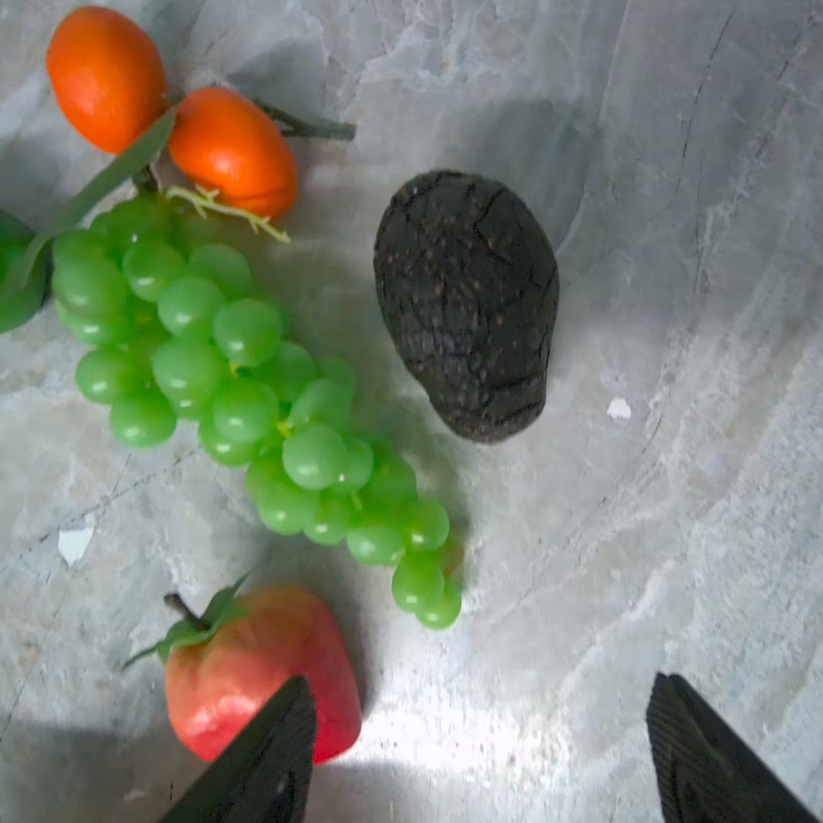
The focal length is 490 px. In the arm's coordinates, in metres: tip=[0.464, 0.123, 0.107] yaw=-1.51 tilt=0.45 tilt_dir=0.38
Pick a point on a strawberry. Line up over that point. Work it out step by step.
Strawberry: at (255, 665)
Spot straight below the gripper: (512, 552)
Gap right in the picture ≈ -0.082 m
Gap up in the picture ≈ -0.026 m
Picture right, in the arm's axes = (cos(yaw), sin(yaw)) = (cos(-1.51), sin(-1.51)) = (0.061, -0.998)
Picture up, in the arm's axes = (-sin(yaw), cos(yaw)) = (0.998, 0.061)
Move = gap right × picture right + gap up × picture up = -0.082 × (0.061, -0.998) + (-0.026) × (0.998, 0.061) = (-0.031, 0.080) m
Target = tip + move = (0.464, 0.123) + (-0.031, 0.080) = (0.433, 0.203) m
Distance to move = √((-0.031)² + 0.080²) = 0.086 m
Lined up before moving (within 0.02 m)? 0.086 ≥ 0.02, so no
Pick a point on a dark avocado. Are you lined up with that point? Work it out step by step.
Dark avocado: at (466, 303)
Spot straight below the gripper: (512, 552)
Gap right in the picture ≈ -0.009 m
Gap up in the picture ≈ 0.081 m
Picture right, in the arm's axes = (cos(yaw), sin(yaw)) = (cos(-1.51), sin(-1.51)) = (0.061, -0.998)
Picture up, in the arm's axes = (-sin(yaw), cos(yaw)) = (0.998, 0.061)
Move = gap right × picture right + gap up × picture up = -0.009 × (0.061, -0.998) + 0.081 × (0.998, 0.061) = (0.080, 0.014) m
Target = tip + move = (0.464, 0.123) + (0.080, 0.014) = (0.544, 0.137) m
Distance to move = √(0.080² + 0.014²) = 0.081 m
Lined up (within 0.02 m)? 0.081 ≥ 0.02, so no
